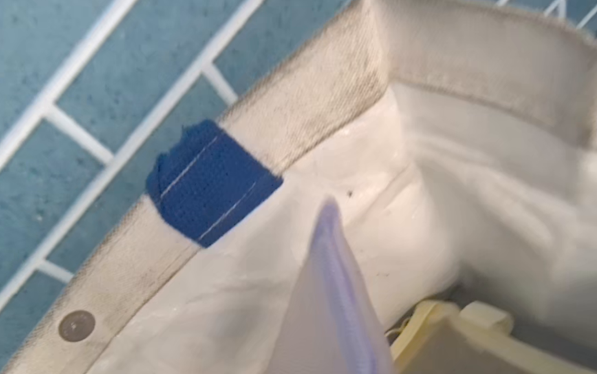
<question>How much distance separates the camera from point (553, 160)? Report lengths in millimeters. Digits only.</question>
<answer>140</answer>
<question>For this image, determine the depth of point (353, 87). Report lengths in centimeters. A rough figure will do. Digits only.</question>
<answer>16</answer>
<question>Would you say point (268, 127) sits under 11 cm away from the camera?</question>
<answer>Nope.</answer>
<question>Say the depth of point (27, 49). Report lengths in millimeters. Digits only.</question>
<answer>190</answer>
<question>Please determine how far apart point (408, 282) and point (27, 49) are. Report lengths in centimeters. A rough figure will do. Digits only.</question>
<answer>19</answer>
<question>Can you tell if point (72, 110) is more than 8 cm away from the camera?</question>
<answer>Yep.</answer>
